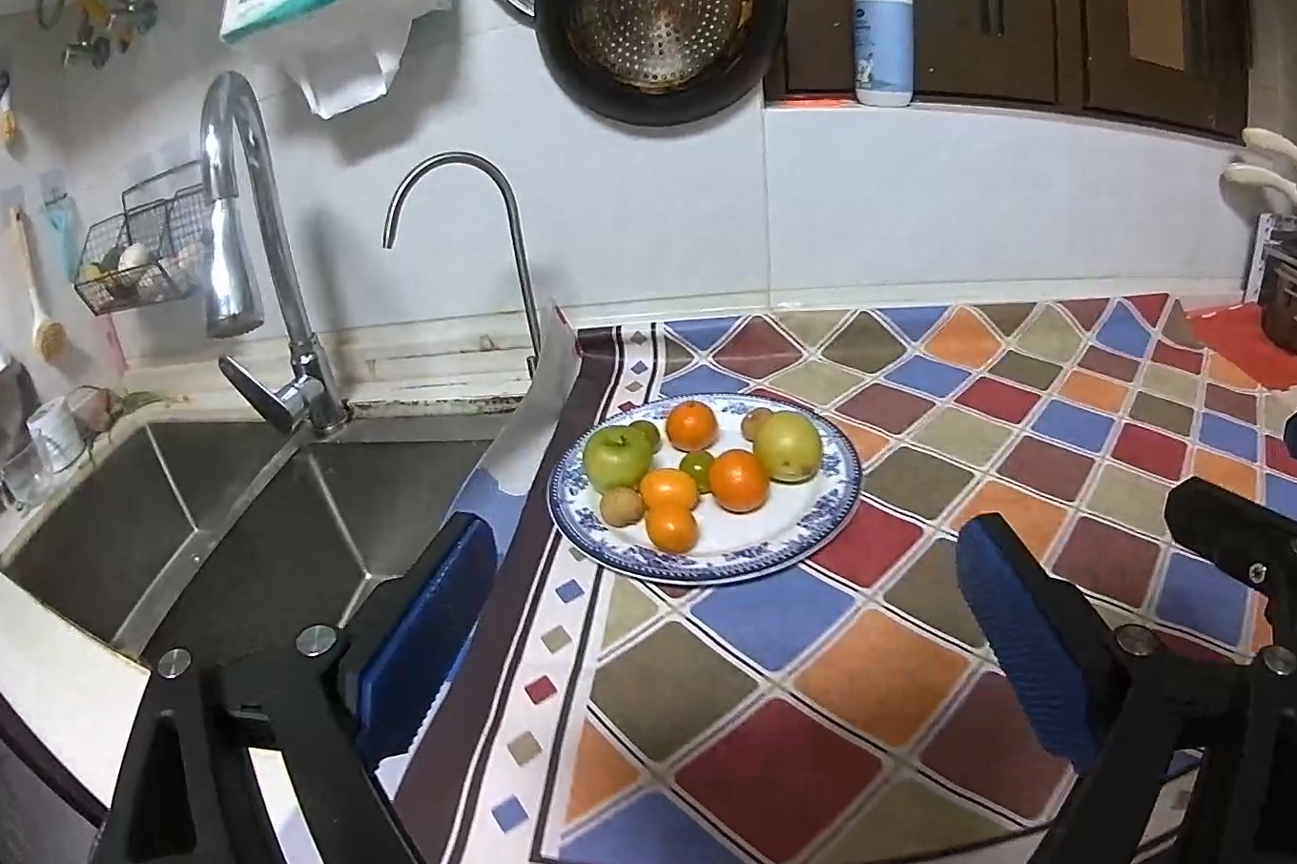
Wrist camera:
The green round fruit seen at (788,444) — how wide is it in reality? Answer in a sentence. A gripper closing on the green round fruit seen at (788,444) needs an opening of about 4.4 centimetres.
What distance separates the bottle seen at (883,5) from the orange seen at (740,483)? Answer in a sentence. The bottle seen at (883,5) and the orange seen at (740,483) are 46.3 centimetres apart.
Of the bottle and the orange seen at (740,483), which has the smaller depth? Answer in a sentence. When the bottle and the orange seen at (740,483) are compared by distance to the camera, the closer is the orange.
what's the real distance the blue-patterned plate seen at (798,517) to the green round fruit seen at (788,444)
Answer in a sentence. Measured in 3D, the distance from the blue-patterned plate seen at (798,517) to the green round fruit seen at (788,444) is 5.0 centimetres.
